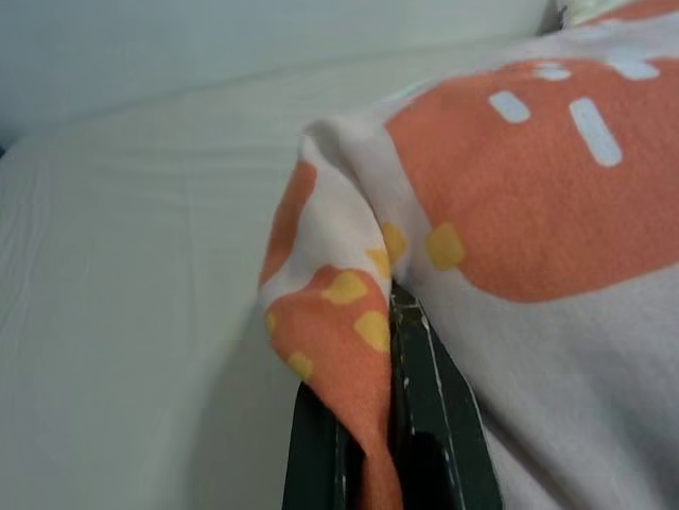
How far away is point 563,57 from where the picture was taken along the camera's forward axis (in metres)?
0.135

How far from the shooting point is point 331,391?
6.8 centimetres

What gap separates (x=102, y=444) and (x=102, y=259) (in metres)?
0.232

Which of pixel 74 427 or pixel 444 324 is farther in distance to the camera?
pixel 74 427

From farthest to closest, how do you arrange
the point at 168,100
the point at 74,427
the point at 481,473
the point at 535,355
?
the point at 168,100 → the point at 74,427 → the point at 535,355 → the point at 481,473

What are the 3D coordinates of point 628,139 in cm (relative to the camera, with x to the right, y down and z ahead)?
(6.2, -2.5, 9.4)

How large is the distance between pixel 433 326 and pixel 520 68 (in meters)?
0.084

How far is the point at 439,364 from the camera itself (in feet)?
0.246

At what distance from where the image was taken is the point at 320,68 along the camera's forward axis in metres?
0.877

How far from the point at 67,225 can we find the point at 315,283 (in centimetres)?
58.6

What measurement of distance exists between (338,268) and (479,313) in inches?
1.18

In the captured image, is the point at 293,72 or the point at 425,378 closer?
the point at 425,378

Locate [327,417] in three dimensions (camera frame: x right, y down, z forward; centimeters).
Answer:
(-0.3, 2.5, 6.7)

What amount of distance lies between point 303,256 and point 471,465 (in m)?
0.059

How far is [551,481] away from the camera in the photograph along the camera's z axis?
0.239 feet

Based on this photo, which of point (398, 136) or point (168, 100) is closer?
point (398, 136)

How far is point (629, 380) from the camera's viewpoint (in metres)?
0.075

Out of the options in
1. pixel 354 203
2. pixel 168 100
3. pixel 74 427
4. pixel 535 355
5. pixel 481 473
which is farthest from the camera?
pixel 168 100

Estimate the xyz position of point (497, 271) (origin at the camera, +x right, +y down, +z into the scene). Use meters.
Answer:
(0.031, 0.003, 0.089)

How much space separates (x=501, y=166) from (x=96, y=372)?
0.412 meters

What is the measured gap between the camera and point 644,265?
3.22 inches

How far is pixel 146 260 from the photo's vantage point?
49.3cm

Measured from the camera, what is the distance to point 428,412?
0.220ft
